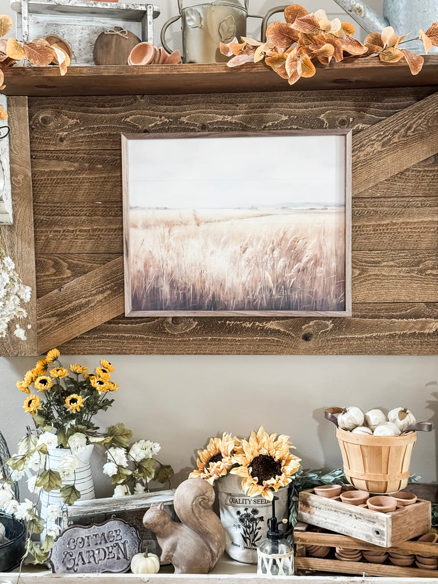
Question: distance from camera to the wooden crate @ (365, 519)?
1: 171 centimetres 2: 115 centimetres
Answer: 1

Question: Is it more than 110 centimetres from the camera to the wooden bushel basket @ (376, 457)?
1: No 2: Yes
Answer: 2

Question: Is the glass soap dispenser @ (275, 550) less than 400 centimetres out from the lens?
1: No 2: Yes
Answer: 2

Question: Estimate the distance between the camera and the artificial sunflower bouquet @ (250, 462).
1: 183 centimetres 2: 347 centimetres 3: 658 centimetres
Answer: 1

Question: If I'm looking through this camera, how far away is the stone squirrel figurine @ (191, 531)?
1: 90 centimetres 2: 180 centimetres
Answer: 2

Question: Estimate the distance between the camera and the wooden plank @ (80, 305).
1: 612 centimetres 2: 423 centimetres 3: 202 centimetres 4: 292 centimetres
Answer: 3

